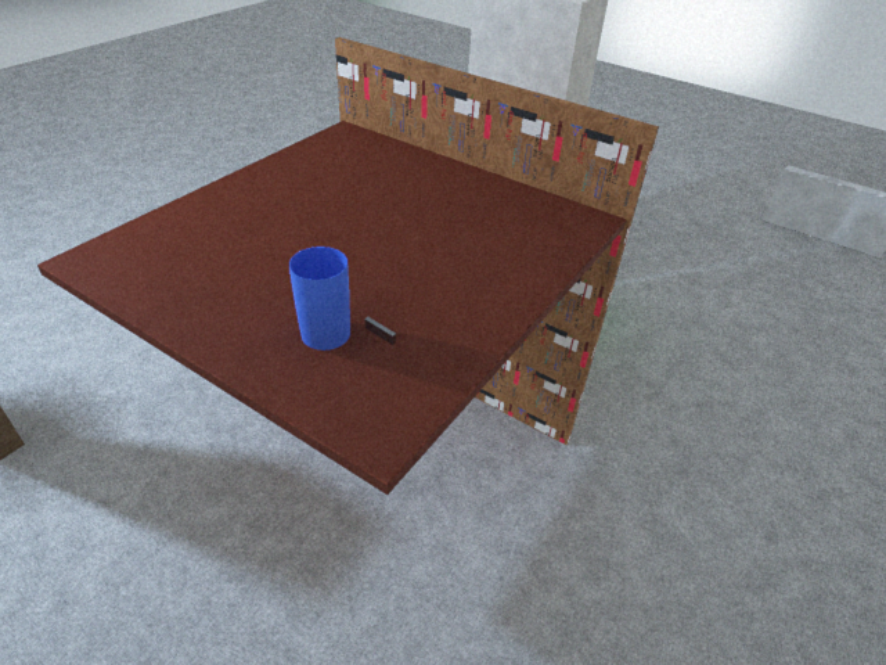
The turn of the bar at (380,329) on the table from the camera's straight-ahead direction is 53°.
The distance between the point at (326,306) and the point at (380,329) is 12.7 cm.
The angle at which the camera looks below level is 41°.
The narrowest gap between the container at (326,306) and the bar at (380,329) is 2.8 cm.
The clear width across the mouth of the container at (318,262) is 9.5 cm.
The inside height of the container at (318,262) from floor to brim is 15.8 cm.
